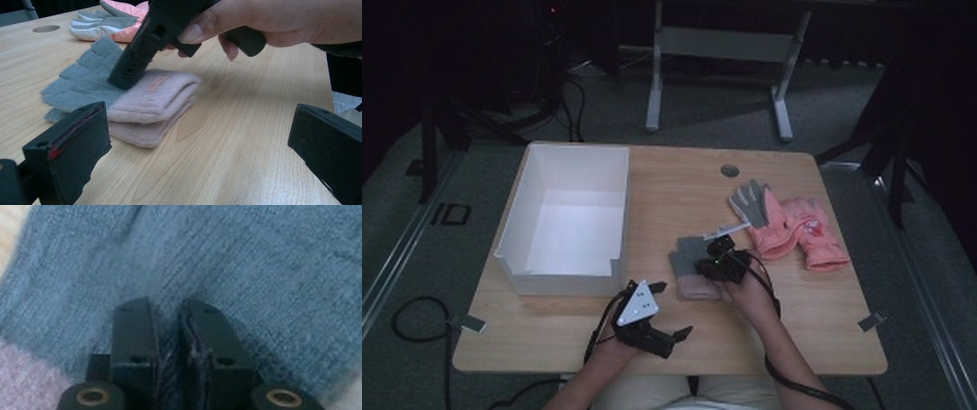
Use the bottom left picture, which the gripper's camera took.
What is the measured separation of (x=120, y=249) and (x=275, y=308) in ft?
0.138

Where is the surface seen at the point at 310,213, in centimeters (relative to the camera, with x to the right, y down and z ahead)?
(3.4, -2.5, 11.3)

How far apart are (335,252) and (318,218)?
1.0 cm

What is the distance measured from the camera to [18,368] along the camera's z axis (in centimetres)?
9.5

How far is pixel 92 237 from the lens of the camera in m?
0.107

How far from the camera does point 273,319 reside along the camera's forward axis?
0.104 m

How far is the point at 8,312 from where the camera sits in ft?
0.333

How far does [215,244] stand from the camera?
106 mm

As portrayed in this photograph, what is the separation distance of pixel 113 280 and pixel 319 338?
0.053 m

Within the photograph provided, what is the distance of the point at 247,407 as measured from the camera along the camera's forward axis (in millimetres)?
71

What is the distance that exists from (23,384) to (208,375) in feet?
0.153

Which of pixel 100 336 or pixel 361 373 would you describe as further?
pixel 361 373

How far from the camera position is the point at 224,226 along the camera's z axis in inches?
4.27

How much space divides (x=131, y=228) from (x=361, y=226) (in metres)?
0.060

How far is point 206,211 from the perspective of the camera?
110mm

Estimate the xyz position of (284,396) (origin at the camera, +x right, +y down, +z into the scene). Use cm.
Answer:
(1.8, 1.5, 7.3)

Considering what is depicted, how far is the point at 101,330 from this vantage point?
3.82 inches

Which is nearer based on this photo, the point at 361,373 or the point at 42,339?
the point at 42,339

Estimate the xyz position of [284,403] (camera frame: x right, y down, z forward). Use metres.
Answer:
(0.017, 0.016, 0.071)
